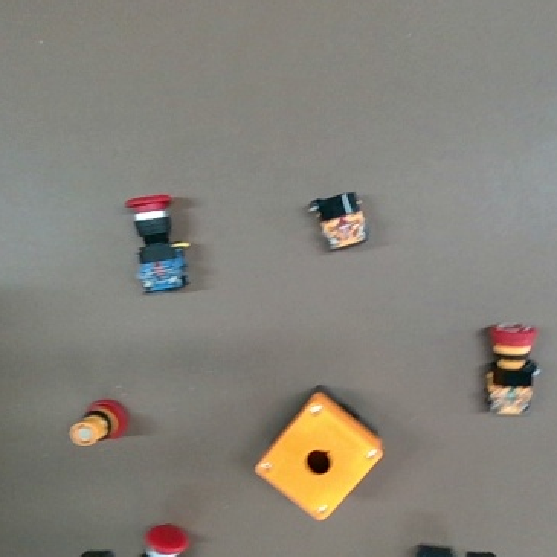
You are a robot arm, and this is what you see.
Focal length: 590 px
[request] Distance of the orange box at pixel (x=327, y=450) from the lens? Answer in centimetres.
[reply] about 47.7 cm
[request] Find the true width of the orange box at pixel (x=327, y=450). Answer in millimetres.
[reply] about 74 mm
